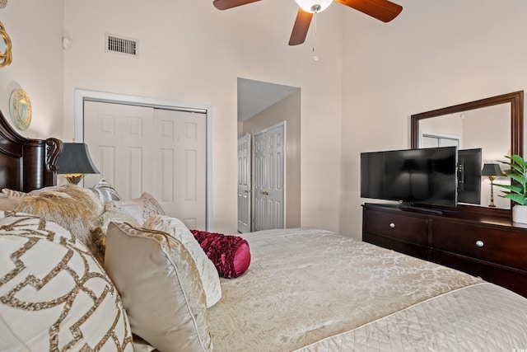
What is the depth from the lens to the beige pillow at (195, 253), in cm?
97.9
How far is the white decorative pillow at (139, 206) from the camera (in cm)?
167.3
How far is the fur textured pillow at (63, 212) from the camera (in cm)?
86.6
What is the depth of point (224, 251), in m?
1.247
